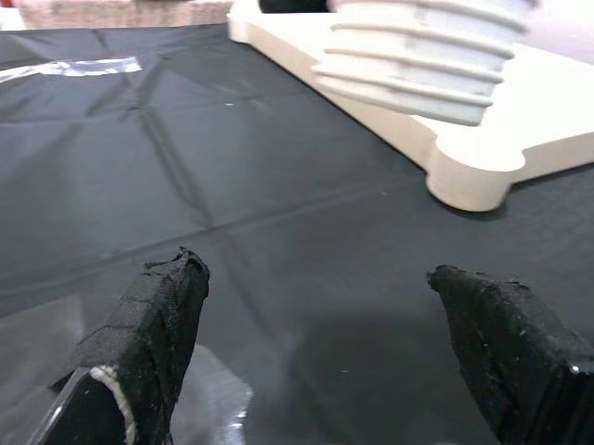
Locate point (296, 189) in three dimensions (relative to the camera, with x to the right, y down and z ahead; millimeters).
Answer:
(-2, -24, 265)

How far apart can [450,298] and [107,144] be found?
1.021ft

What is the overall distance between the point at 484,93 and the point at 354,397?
0.114m

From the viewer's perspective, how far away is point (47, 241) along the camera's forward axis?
217mm

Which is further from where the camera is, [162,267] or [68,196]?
[68,196]

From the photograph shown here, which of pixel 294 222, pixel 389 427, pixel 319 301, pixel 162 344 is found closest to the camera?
pixel 162 344

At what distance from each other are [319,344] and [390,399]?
36mm

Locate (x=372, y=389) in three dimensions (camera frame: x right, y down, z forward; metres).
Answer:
(0.028, 0.063, 0.146)

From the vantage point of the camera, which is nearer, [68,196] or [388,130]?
[68,196]

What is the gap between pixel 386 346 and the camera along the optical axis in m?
0.161

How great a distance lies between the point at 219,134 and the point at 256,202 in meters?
0.116

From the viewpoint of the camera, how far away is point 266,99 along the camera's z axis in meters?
0.411

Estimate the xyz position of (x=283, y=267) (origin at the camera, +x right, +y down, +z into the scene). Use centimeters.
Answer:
(-0.8, 2.3, 20.2)

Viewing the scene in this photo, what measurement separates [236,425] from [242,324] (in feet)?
0.145

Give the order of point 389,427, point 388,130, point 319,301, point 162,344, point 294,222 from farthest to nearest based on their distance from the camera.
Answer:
1. point 388,130
2. point 294,222
3. point 319,301
4. point 389,427
5. point 162,344

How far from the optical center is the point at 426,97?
11.0 cm

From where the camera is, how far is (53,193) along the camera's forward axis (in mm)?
257

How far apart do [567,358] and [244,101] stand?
1.275 ft

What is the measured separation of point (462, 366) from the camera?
0.086 meters

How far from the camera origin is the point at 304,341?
164 millimetres

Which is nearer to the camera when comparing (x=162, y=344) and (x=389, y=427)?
(x=162, y=344)

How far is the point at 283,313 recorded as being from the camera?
176 millimetres

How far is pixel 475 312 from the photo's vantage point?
0.279 feet
